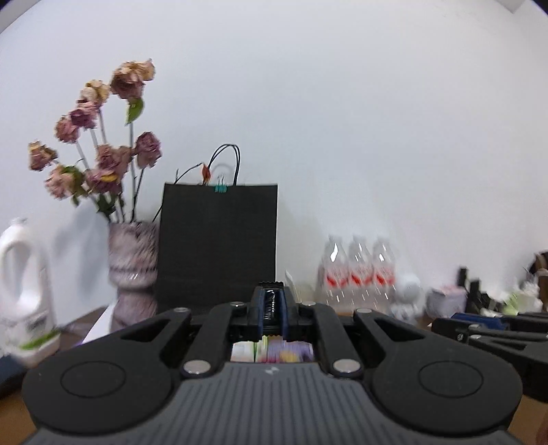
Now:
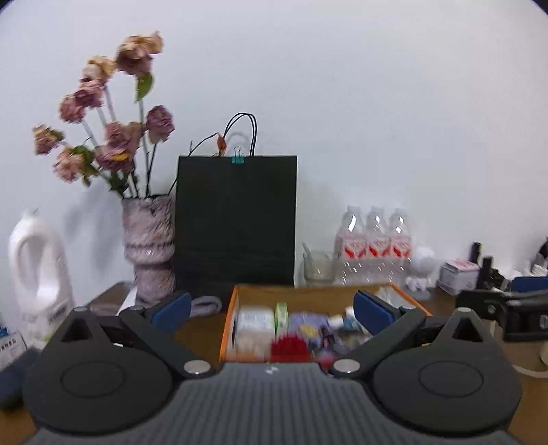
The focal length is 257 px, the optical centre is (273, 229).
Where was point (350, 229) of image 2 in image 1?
[332, 259]
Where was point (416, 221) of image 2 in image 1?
[400, 249]
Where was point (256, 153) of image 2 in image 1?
[239, 182]
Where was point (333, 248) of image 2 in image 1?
[316, 278]
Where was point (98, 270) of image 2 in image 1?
[83, 293]
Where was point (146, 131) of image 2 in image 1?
[135, 155]
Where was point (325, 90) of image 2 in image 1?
[308, 122]
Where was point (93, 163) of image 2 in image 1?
[83, 185]
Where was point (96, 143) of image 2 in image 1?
[87, 166]
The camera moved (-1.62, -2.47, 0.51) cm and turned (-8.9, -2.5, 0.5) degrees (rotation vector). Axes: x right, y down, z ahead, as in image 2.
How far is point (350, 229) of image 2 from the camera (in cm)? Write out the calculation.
Match in image 1: (332, 259)
Lens distortion: small
Corrected for the turn = (332, 259) rotated by (8.9, 2.5, -0.5) degrees = (344, 218)
Disparity in y = 218 − 229 = -11 px
Pixels from centre = 218 − 229 = -11 px
Depth = (focal length × move down − pixels from centre × move ahead) ÷ disparity = (257 × (-2.47) − (-11) × 0.51) ÷ (-11) = (-634.79 − (-5.61)) ÷ (-11) = -629.18 ÷ (-11) = 57.2 cm
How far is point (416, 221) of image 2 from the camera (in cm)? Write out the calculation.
Match in image 1: (400, 249)
Lens distortion: too large to triangulate
Estimated depth ≈ 60.0 cm
